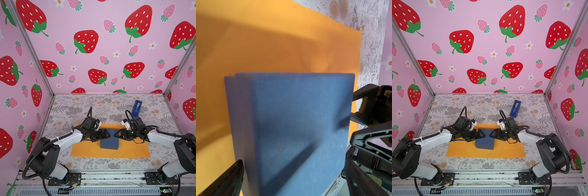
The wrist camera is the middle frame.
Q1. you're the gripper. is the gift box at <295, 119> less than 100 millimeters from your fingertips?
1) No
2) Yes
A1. 2

